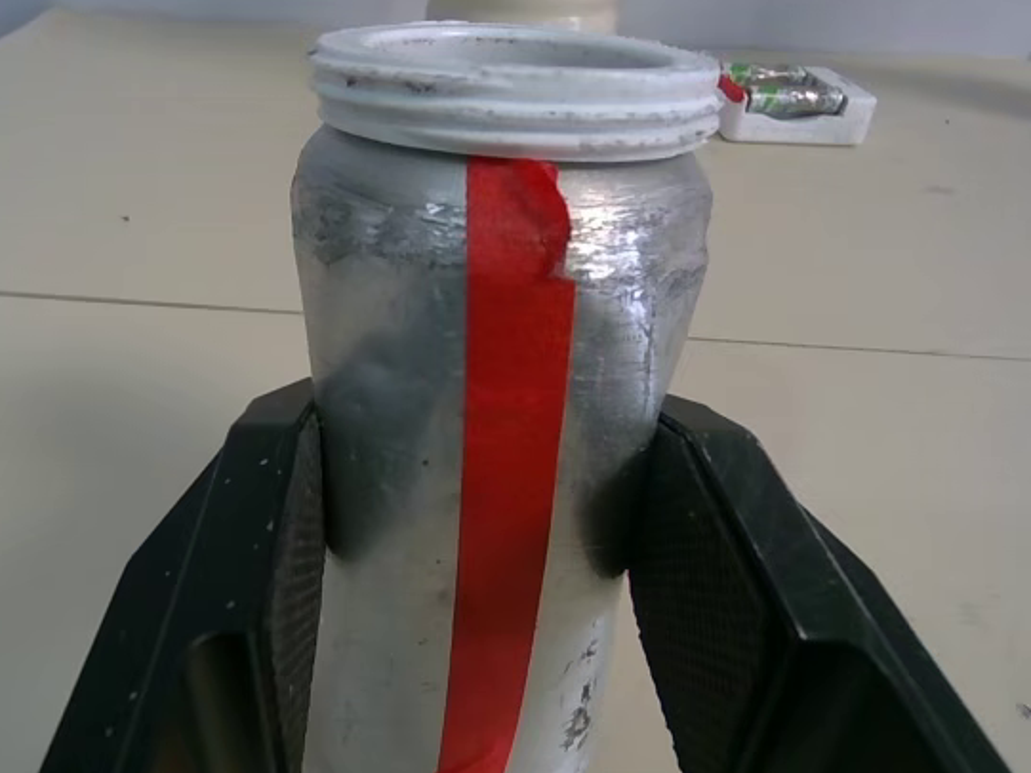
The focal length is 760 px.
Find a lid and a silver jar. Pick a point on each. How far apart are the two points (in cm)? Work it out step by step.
Lid: pixel (452, 88), depth ≈ 6.5 cm
Silver jar: pixel (380, 208), depth ≈ 6.9 cm
Offset across the image ≈ 1.2 cm
Depth offset = 6.9 − 6.5 = 0.4 cm
Straight-line distance = √(offset across the image² + depth offset²) = √(1.2² + 0.4²) = 1.3 cm
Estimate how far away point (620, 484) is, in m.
0.08
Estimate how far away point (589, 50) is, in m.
0.09
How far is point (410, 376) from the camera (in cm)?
7.2
